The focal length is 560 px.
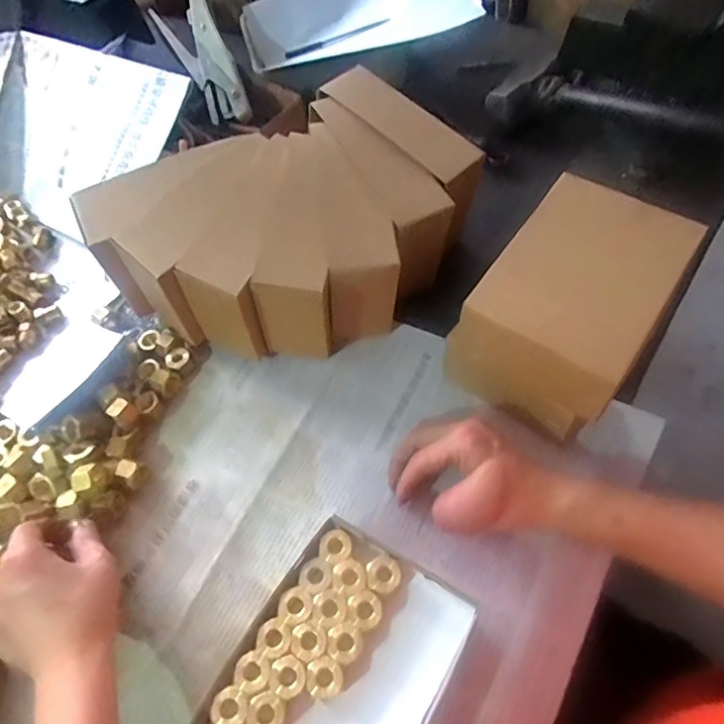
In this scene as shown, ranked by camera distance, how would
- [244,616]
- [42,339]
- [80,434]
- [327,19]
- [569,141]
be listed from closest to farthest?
1. [244,616]
2. [80,434]
3. [42,339]
4. [569,141]
5. [327,19]

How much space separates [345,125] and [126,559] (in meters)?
0.39

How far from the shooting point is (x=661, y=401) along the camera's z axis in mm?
1137

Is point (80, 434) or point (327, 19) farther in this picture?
point (327, 19)

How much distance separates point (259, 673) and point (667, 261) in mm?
401

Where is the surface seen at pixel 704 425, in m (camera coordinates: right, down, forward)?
(0.692, 0.128, 1.120)

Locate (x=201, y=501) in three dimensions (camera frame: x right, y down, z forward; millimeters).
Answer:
(-130, 113, 460)

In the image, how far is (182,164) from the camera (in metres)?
0.46

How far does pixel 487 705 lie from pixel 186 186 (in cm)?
43.9

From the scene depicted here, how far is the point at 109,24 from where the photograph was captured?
666 mm

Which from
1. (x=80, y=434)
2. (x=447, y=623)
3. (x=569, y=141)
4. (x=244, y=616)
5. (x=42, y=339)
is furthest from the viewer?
(x=569, y=141)

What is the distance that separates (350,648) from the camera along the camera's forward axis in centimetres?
35.0

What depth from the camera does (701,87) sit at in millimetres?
604

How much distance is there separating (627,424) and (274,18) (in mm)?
612

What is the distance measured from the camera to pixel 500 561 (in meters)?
0.41

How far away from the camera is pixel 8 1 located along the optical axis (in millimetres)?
683

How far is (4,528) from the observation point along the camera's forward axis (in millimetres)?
416

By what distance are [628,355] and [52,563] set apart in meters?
0.41

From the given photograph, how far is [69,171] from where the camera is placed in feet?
1.91

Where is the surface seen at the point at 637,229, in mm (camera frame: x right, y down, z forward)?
(211, -102, 426)

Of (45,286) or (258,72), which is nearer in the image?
(45,286)

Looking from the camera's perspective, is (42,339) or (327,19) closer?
(42,339)

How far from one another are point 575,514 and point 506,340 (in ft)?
0.43
